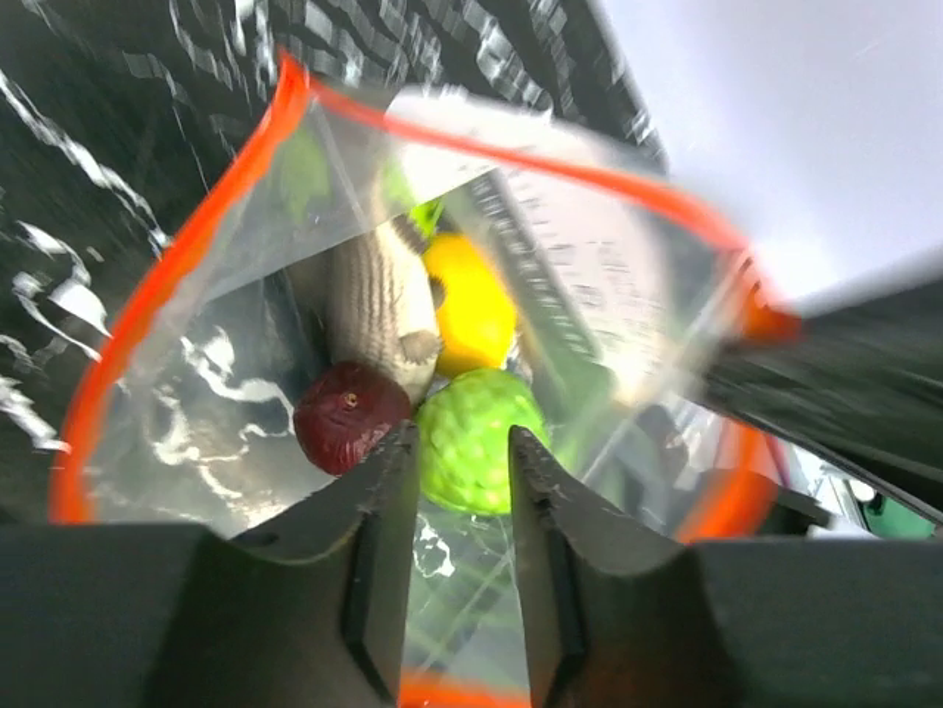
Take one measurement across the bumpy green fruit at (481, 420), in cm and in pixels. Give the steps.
True size ≈ 7.2 cm
Opposite edges: (478, 369), (489, 515)
Size in the image = √((489 − 478)² + (515 − 369)²) = 146 px
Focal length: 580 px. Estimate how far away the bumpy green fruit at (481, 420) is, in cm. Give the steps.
Depth = focal length × true size / size in the image = 580 × 7.2 / 146 = 28.6 cm
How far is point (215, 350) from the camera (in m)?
0.28
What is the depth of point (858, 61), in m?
0.42
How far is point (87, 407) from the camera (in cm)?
25.3
